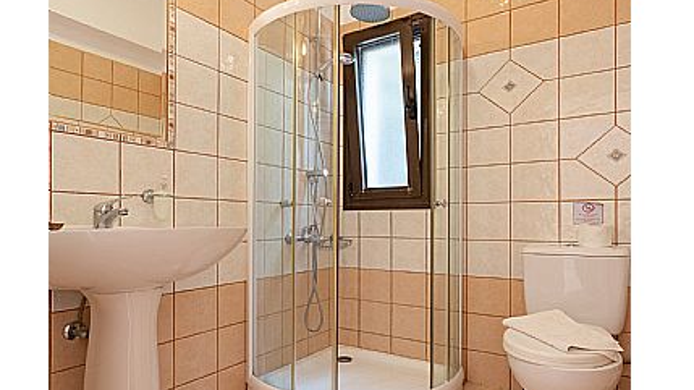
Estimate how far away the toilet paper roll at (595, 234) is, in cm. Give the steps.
Edge pixels: (576, 235), (611, 235)
Actual span ≈ 14.6 cm
Span in pixels = 611 − 576 = 35 px
Focal length ≈ 460 px
Distance = focal length × actual span / span in pixels = 460 × 14.6 / 35 = 191.9 cm
